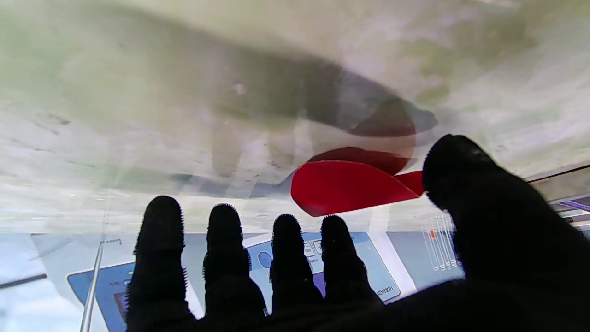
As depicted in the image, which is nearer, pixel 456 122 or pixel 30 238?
pixel 456 122

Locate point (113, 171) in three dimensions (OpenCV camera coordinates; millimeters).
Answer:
(-89, 2, 124)

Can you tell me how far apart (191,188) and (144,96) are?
0.317 ft

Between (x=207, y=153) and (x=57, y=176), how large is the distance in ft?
0.268

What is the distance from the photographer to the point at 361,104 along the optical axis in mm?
86

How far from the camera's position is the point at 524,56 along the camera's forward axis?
6.8 centimetres

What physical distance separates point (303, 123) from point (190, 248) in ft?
1.234

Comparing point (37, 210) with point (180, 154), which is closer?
point (180, 154)

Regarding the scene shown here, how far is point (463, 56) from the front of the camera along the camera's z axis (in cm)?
6.7

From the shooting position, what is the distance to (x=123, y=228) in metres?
0.283

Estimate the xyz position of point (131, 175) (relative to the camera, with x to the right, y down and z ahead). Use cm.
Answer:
(-8.5, 0.5, 13.1)

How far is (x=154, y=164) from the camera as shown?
0.392 feet

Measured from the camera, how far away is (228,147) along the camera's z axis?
108mm

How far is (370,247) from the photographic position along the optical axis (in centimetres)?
59.0

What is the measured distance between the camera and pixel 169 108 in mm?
80

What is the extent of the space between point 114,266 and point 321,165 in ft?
1.200

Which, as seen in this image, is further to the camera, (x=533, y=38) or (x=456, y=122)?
(x=456, y=122)
